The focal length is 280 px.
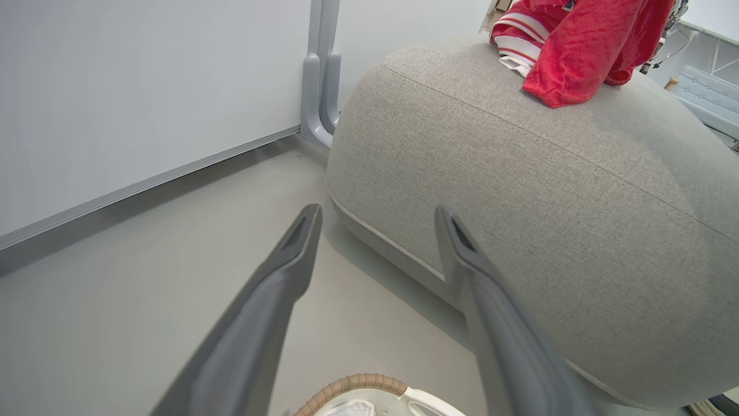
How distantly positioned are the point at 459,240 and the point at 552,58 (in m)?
0.318

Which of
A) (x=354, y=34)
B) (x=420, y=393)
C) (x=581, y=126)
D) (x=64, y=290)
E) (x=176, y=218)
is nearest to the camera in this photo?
(x=420, y=393)

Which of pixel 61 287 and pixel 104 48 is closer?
pixel 104 48

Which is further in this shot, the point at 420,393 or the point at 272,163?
the point at 272,163

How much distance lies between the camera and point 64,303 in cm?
34.8

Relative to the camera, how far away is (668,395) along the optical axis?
284mm

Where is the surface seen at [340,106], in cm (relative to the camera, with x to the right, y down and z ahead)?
(-7.7, -24.6, 75.4)

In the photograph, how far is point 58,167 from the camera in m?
0.335

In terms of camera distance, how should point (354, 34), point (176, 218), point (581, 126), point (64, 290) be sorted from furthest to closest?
point (354, 34), point (176, 218), point (64, 290), point (581, 126)

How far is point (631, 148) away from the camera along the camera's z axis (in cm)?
27.0

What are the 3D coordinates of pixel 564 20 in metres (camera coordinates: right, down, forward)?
(0.205, -0.187, 0.286)

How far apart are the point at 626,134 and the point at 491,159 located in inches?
5.56

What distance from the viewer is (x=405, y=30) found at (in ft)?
2.629

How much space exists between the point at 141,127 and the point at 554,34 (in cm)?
54.2

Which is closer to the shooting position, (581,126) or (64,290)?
(581,126)

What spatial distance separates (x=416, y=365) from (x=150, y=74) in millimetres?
547

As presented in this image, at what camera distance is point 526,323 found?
6.2 centimetres

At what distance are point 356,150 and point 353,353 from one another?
28.3 centimetres

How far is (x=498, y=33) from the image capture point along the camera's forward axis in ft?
1.181

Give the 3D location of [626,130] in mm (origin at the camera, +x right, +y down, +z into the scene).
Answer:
(270, -72, 286)

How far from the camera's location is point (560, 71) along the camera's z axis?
294 millimetres

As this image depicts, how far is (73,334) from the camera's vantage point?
0.326 m

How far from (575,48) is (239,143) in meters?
0.547
